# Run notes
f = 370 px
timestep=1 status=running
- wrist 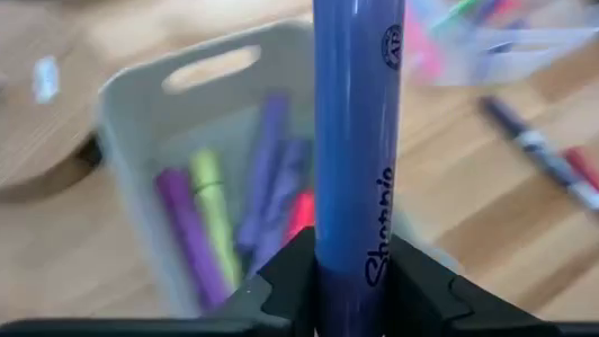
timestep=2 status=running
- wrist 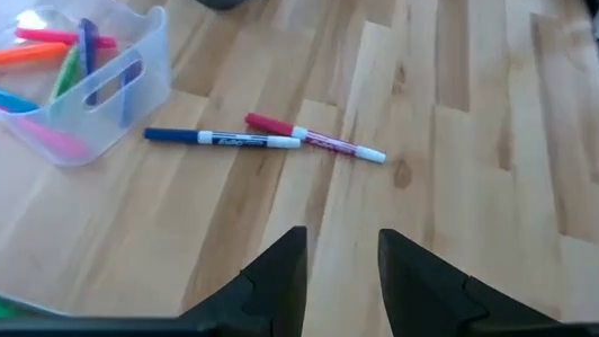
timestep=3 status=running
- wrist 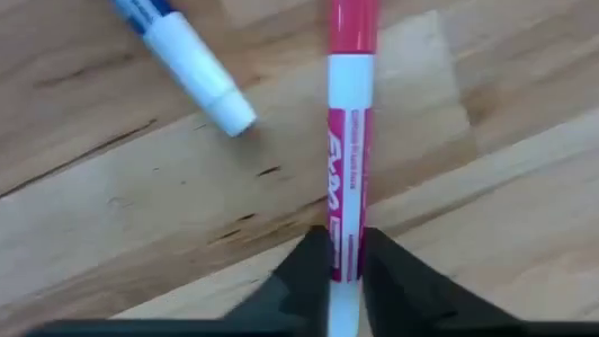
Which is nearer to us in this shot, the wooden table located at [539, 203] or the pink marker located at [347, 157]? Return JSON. {"estimate": "pink marker"}
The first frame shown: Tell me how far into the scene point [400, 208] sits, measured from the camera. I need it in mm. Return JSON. {"estimate_mm": 281}
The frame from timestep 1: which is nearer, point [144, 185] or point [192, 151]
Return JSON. {"estimate": "point [144, 185]"}
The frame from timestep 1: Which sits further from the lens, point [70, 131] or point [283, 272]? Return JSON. {"estimate": "point [70, 131]"}
